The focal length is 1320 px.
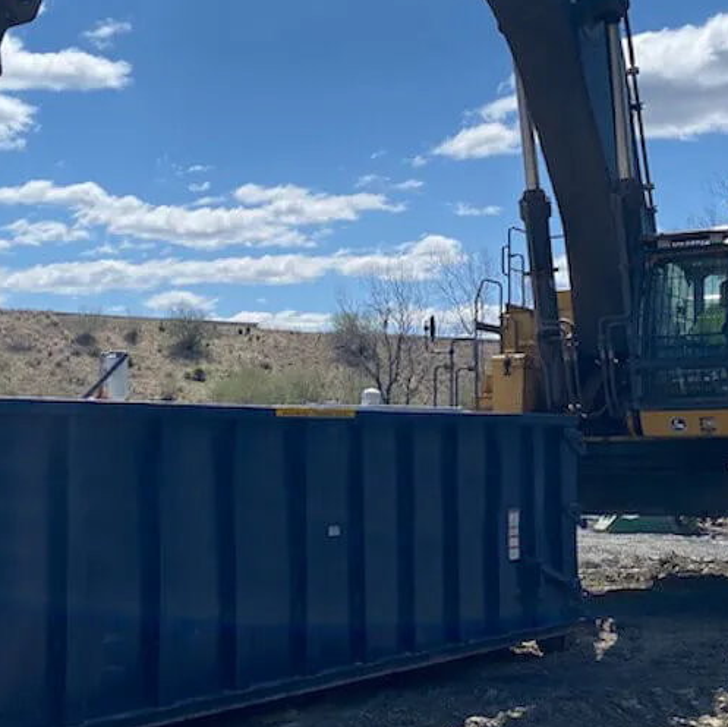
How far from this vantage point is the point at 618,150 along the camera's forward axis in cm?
1239

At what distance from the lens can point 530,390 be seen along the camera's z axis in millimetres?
13250

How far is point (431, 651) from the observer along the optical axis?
29.7ft

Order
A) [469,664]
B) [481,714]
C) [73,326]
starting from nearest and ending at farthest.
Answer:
[481,714], [469,664], [73,326]

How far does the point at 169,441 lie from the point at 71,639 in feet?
3.96

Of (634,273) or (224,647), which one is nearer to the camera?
(224,647)

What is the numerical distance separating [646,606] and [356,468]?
5624 mm

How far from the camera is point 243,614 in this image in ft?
25.4

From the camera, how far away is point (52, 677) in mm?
6687

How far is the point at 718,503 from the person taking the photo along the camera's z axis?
42.3ft

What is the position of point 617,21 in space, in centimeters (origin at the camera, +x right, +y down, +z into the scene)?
(233, -314, 1212)

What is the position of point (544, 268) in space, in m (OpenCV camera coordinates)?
(1.78, -0.93, 13.00)

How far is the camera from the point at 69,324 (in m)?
68.1

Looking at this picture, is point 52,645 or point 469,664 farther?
point 469,664

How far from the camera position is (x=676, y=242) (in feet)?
40.7

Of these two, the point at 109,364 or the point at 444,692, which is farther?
the point at 109,364

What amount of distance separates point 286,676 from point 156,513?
1.50 meters

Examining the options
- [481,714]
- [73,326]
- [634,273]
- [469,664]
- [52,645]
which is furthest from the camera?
[73,326]

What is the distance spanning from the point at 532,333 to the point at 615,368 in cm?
121

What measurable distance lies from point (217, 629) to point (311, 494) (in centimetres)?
108

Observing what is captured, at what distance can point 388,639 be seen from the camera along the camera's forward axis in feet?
28.8

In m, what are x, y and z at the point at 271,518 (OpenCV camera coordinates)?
(-0.56, 0.93, 7.93)

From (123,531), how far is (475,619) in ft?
10.9
